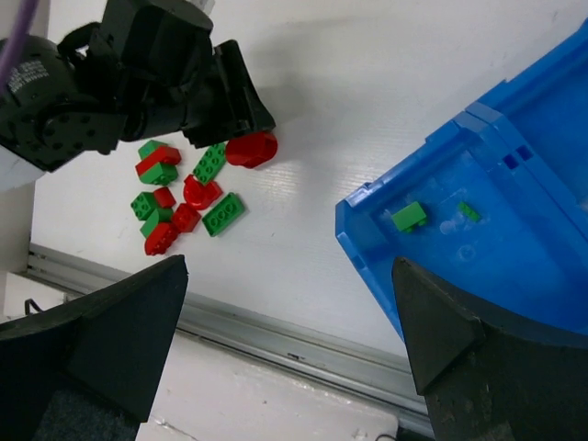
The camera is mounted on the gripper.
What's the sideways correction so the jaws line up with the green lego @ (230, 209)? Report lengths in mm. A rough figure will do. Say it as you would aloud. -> Left by ninety-five millimetres
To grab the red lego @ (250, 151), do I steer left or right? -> Left
